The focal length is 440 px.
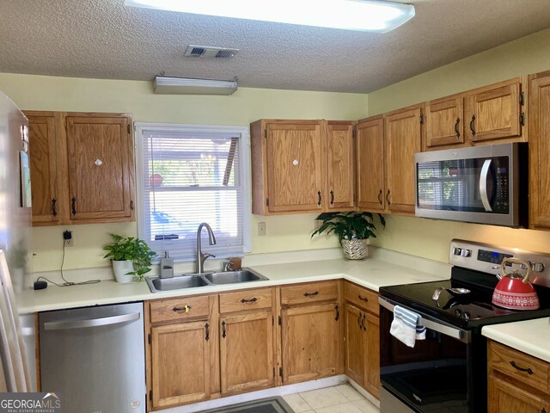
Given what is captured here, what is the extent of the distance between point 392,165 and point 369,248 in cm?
110

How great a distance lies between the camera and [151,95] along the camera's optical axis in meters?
3.41

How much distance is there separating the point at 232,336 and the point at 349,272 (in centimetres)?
99

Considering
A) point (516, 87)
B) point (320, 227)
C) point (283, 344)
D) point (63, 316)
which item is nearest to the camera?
point (516, 87)

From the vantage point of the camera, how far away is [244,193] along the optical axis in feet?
12.2

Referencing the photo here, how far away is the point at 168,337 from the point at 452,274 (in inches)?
75.8

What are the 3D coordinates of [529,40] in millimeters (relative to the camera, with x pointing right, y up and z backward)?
(1454, 944, -2504)

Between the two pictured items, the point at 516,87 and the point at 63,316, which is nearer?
the point at 516,87

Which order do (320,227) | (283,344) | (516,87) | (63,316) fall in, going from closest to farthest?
(516,87) → (63,316) → (283,344) → (320,227)

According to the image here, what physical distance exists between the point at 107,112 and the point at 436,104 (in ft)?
7.63

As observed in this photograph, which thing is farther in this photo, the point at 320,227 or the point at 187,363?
the point at 320,227

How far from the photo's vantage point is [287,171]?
137 inches

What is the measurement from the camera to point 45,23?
2.16 m

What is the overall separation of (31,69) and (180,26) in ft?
4.45

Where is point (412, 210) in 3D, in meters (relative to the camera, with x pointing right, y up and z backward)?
(0.93, -0.03, -2.99)

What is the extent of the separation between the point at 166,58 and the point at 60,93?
3.11ft

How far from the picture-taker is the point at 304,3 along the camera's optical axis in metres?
1.93

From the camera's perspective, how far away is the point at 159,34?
7.75 ft

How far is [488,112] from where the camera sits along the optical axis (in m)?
2.35

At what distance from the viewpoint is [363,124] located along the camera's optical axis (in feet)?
11.6

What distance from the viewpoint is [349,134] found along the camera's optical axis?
364cm

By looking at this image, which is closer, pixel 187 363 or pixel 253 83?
pixel 187 363

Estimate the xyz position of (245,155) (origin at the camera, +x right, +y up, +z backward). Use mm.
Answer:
(-250, 430, -3695)
